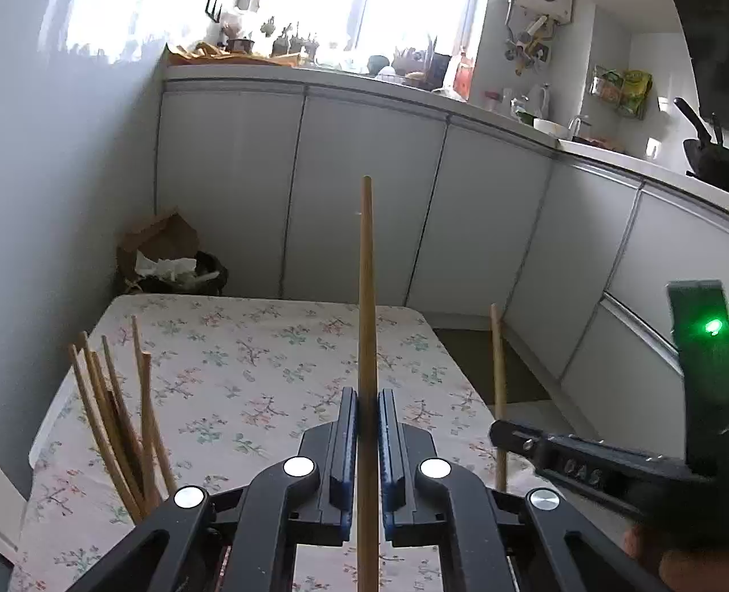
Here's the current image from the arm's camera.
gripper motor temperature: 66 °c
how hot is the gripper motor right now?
the gripper motor is at 66 °c.

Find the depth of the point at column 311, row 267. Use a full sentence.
The range from the camera to the point at column 311, row 267 is 104 centimetres.

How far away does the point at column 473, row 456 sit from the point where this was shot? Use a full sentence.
The camera sees the point at column 473, row 456 at a depth of 39 centimetres.

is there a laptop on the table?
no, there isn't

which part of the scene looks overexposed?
the window at the top

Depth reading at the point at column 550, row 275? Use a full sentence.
The camera is separated from the point at column 550, row 275 by 102 centimetres.

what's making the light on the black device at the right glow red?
it's glowing green, not red

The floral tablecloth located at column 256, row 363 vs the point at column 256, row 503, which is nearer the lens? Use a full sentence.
Looking at the floral tablecloth located at column 256, row 363 and the point at column 256, row 503, what sits nearer the lens is the point at column 256, row 503.

